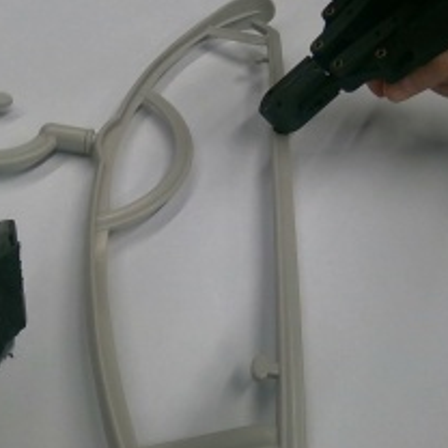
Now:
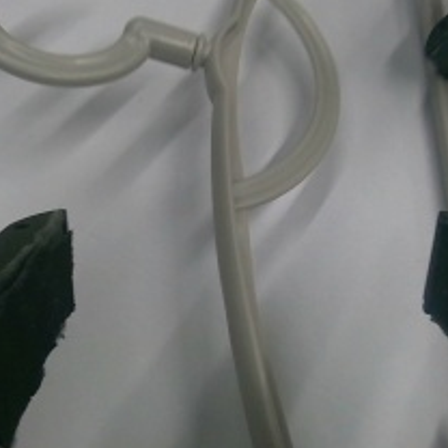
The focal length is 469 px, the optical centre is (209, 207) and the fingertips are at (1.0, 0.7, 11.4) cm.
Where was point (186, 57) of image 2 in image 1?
[80, 144]
